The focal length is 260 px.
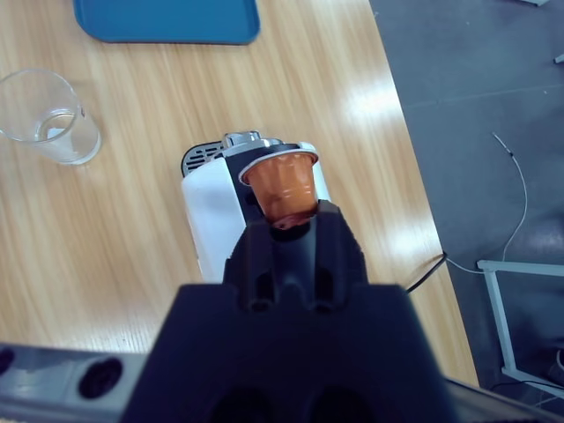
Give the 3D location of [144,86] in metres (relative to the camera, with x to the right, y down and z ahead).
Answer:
(-0.186, -0.176, 0.333)

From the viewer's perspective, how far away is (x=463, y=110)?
167.3cm

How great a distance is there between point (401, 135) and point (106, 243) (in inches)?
19.27

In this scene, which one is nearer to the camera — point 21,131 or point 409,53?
point 21,131

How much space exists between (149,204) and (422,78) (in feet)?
5.87

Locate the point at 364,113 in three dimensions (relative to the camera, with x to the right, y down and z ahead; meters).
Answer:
(0.129, -0.191, 0.451)

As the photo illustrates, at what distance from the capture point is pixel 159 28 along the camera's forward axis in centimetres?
34.3

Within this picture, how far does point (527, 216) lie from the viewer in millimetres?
1852

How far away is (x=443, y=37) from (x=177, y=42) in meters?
1.97

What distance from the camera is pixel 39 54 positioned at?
0.968 ft

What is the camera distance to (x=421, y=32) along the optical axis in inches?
62.40

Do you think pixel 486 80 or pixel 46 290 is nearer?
pixel 46 290

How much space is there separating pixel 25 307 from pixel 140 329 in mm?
121

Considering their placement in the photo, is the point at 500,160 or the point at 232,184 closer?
the point at 232,184

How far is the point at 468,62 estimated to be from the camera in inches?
67.64

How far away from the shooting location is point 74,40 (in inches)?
12.16

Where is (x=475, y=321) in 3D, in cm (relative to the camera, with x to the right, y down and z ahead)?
(113.9, 59.6, 159.3)

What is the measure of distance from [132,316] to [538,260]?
2.54 metres

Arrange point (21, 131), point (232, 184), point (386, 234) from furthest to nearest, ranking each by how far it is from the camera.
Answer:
point (386, 234)
point (21, 131)
point (232, 184)

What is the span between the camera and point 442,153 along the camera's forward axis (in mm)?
1587

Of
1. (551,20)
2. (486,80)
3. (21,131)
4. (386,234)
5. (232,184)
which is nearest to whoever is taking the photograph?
(232,184)

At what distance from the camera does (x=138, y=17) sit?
0.34 metres

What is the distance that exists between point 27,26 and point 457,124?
197.5cm
